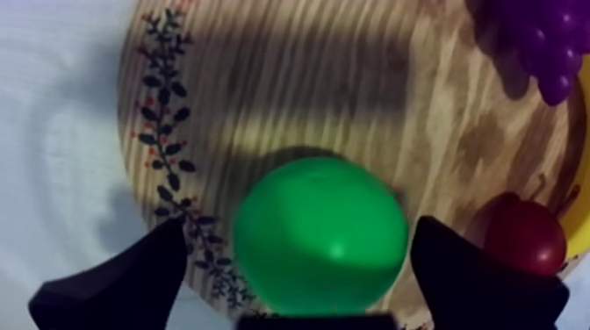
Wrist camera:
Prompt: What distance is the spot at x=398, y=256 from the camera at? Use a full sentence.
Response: From the lens, the spot at x=398, y=256 is about 11.7 cm away.

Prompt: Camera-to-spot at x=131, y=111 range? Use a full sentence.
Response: The spot at x=131, y=111 appears at a camera distance of 14.0 cm.

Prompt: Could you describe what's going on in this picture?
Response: A dark two-fingered gripper is positioned around a rounded, shiny green object on a round board with a leafy, berry-dotted border. A red fruit-like item, a purple grape-like bunch and part of something yellow are off to the right. The board sits on a pale surface.

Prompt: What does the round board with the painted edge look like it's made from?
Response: It looks like it's made of wood, with visible grain.

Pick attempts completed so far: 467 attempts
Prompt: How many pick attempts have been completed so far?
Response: 467 attempts

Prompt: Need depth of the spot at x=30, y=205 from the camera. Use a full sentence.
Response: Relative to the camera, the spot at x=30, y=205 sits at a depth of 17.1 cm.

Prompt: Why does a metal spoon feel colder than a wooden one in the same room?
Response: Metal conducts heat away from your hand faster than wood does.

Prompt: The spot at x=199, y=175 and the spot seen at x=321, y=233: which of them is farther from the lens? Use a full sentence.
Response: Between the spot at x=199, y=175 and the spot seen at x=321, y=233, the greater distance from the camera belongs to the spot at x=199, y=175.

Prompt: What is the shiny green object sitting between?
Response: The two dark gripper fingers

